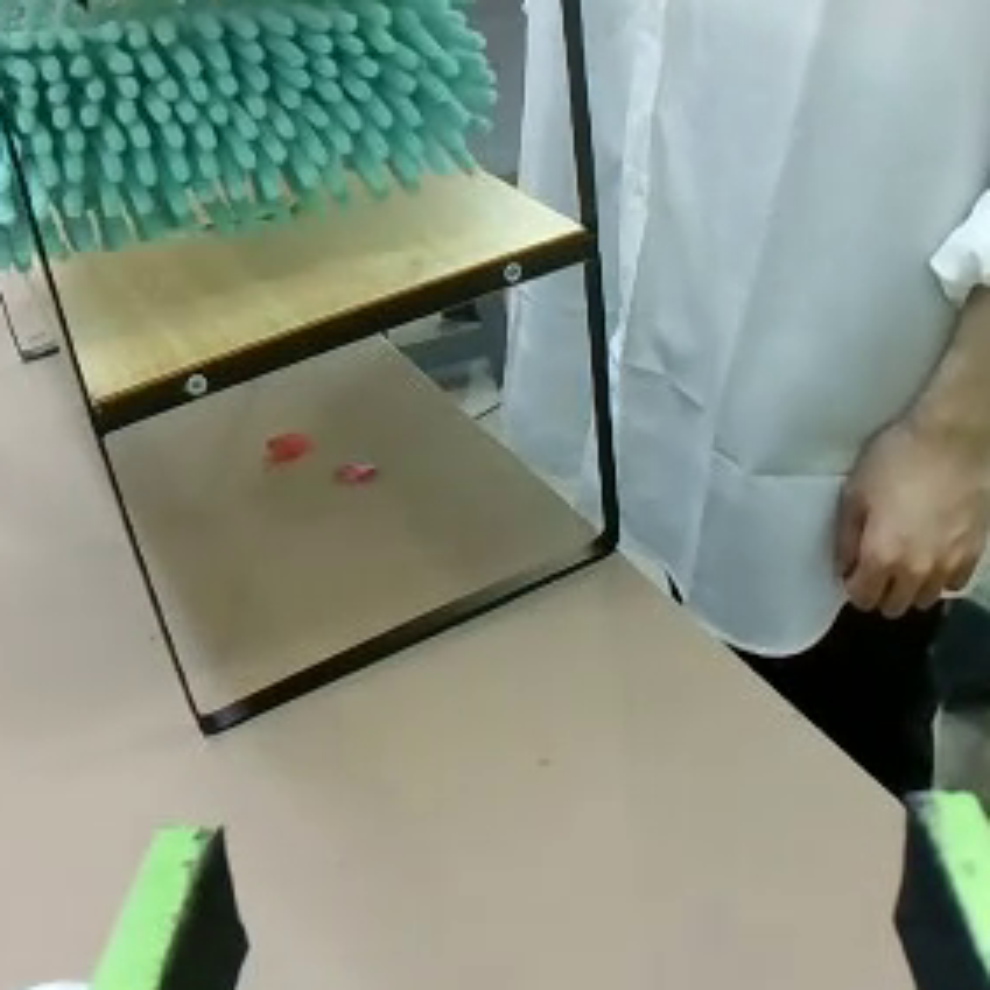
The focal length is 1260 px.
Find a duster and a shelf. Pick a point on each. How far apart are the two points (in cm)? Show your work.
Duster: pixel (113, 99), depth ~ 41.9 cm
Shelf: pixel (323, 285), depth ~ 47.0 cm
Offset in the image plane ~ 9.3 cm
Depth offset = 47.0 - 41.9 = 5.1 cm
Straight-line distance = sqrt(offset in the image plane**2 + depth offset**2) = sqrt(9.3**2 + 5.1**2) = 10.6 cm
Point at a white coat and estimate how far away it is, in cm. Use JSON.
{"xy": [900, 68], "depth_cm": 51.3}
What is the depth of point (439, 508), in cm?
62.0
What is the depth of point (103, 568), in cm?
60.8
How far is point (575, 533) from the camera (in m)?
0.598
